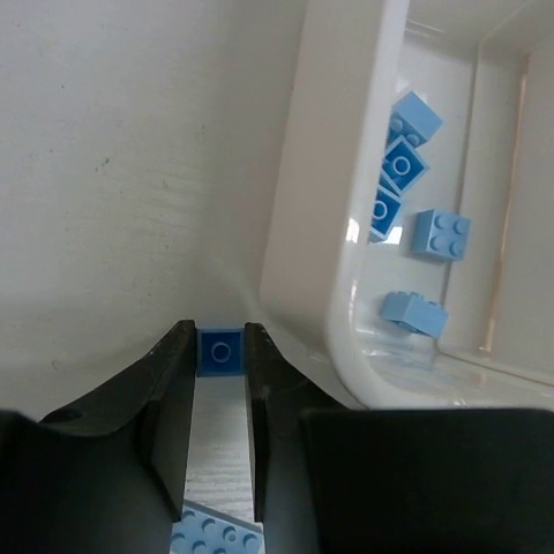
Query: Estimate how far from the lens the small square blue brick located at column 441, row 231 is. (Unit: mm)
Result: 165 mm
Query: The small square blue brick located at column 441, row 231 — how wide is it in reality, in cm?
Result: 1.9 cm
